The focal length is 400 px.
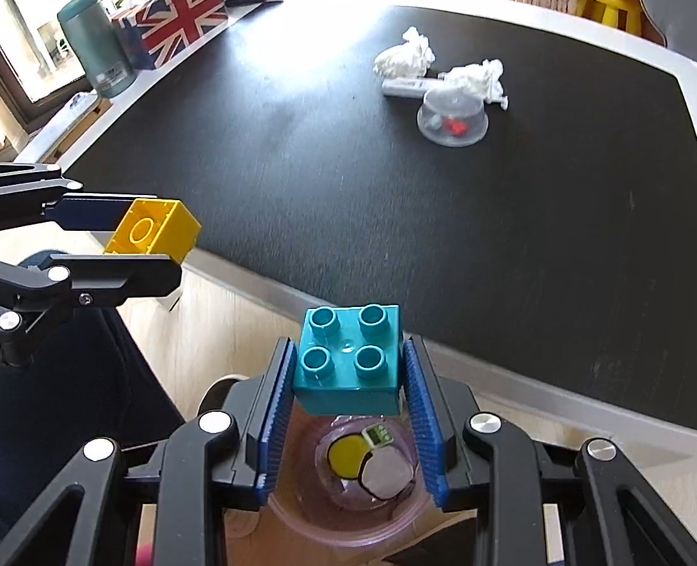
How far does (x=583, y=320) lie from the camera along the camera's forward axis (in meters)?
0.208

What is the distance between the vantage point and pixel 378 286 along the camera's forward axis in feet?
0.787

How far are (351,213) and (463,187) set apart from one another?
8.4 cm

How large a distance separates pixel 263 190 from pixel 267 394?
0.751 ft

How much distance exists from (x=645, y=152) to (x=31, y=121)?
7.217 feet

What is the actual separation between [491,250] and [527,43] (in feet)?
1.037

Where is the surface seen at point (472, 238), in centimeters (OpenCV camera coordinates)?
(8.1, -2.8, 24.8)

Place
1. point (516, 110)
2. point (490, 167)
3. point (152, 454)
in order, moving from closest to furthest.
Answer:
point (152, 454) → point (490, 167) → point (516, 110)

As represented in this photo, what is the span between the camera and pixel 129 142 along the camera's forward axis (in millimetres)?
365

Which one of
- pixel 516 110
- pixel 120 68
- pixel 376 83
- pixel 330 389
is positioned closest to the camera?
pixel 330 389

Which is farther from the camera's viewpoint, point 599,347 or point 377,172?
point 377,172

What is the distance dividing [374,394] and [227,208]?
0.223 m

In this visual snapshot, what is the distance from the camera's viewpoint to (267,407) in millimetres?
88

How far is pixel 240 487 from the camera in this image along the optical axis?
0.068 metres

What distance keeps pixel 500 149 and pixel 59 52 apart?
3.020m

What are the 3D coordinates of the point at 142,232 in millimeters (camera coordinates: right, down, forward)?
(-89, -20, 152)

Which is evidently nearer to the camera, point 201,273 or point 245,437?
point 245,437

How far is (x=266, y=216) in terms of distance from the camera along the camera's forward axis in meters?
0.280

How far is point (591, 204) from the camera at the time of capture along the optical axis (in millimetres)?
247

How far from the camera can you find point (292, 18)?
18.55 inches

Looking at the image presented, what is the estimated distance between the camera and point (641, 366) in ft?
0.612

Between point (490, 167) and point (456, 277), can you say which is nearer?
point (456, 277)

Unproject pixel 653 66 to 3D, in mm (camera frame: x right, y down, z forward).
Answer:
(398, -270, 335)
